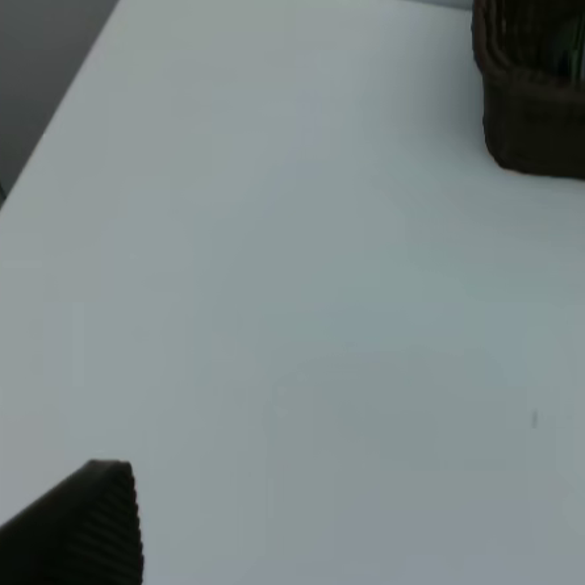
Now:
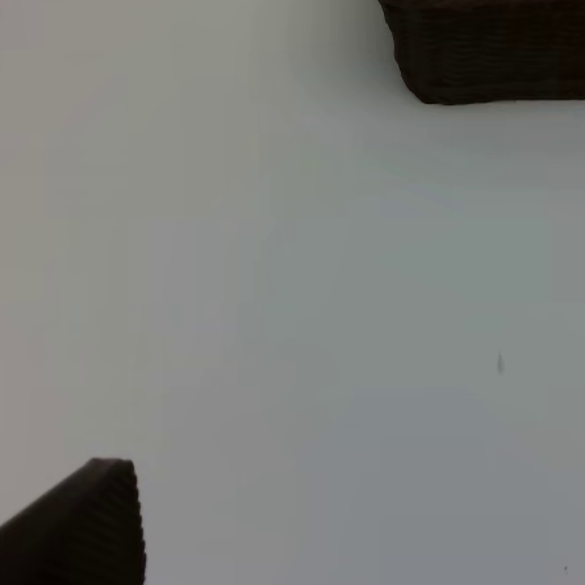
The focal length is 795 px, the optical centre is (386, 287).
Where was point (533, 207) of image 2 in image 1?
out of view
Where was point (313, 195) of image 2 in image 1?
[392, 237]
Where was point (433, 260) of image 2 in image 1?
[490, 318]
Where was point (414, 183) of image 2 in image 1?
[483, 242]
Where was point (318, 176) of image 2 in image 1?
[398, 220]
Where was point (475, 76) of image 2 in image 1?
[554, 156]
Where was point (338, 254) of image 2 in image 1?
[407, 296]
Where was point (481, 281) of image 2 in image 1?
[530, 345]
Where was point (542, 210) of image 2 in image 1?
out of view
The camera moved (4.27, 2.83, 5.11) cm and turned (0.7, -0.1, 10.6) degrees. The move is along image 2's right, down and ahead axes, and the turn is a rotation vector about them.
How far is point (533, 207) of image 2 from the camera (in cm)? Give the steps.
In image 1: out of view, so can't triangulate
Depth ≈ 47.7 cm
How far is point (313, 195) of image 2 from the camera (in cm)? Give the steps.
In image 1: (392, 237)
Lens distortion: small
With the camera's turn undone = (392, 237) rotated by (-0.7, 0.1, -10.6) degrees = (385, 246)
Disparity in x = 385 − 313 = 72 px
Pixels from centre = 385 − 386 = -1 px
Depth = (focal length × move right − pixels from centre × move ahead) / disparity = (795 × 4.27 − (-1) × 5.11) / 72 = (3394.65 − (-5.11)) / 72 = 3399.76 / 72 = 47.2 cm
